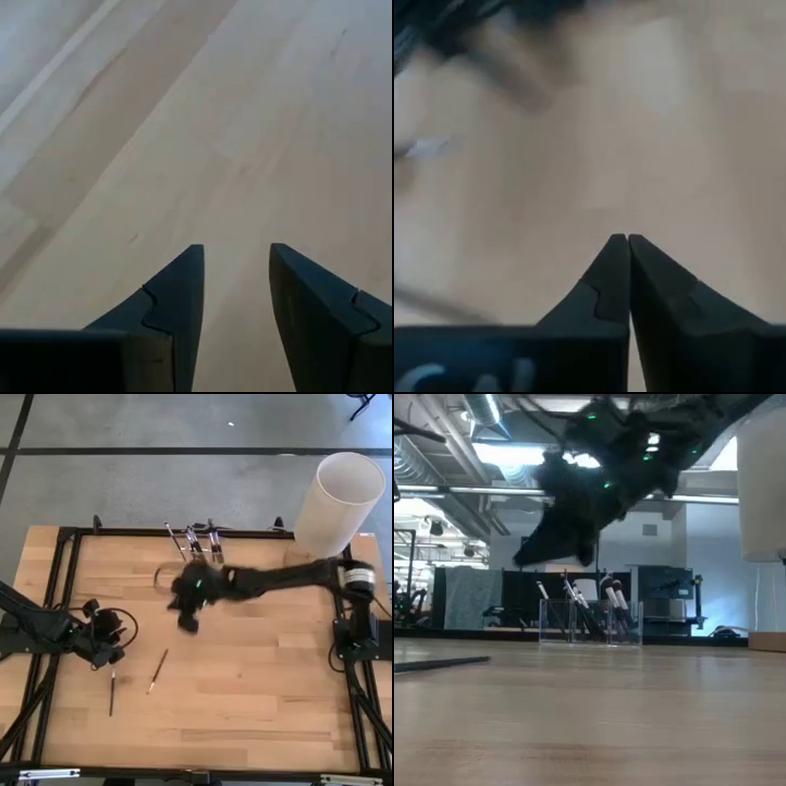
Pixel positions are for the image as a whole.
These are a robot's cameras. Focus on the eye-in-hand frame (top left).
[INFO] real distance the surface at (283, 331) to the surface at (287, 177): 0.099 m
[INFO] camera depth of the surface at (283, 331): 0.089 m
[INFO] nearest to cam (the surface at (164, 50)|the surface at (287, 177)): The surface at (287, 177)
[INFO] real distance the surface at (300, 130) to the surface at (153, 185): 0.083 m
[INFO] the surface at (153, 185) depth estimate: 0.187 m
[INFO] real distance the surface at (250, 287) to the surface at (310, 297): 0.088 m
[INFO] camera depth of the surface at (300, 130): 0.184 m
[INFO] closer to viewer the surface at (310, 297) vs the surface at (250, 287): The surface at (310, 297)
